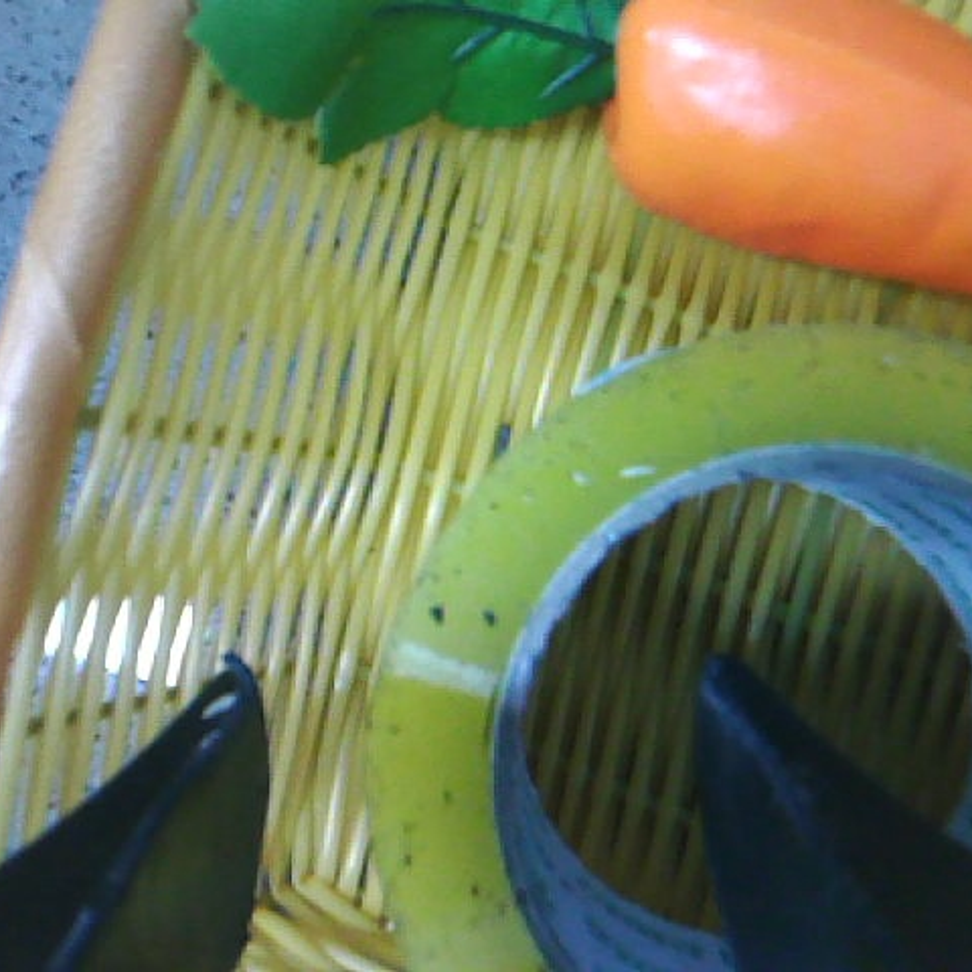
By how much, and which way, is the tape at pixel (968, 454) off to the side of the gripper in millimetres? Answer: For the fingers to line up with the tape at pixel (968, 454), the hand should shift 62mm right.
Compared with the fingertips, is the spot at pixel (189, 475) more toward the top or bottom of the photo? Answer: The spot at pixel (189, 475) is closer to the top edge than the fingertips.
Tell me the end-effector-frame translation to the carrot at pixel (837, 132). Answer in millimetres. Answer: Measured from the fingertips in the end effector's frame, the carrot at pixel (837, 132) lies 54mm right, 65mm up and 54mm forward.
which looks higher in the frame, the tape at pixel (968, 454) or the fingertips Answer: The tape at pixel (968, 454) is higher in the frame.
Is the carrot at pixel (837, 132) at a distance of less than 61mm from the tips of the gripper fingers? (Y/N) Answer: N.
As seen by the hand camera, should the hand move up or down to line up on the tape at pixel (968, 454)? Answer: In the gripper's camera frame, the direction toward the tape at pixel (968, 454) is up.
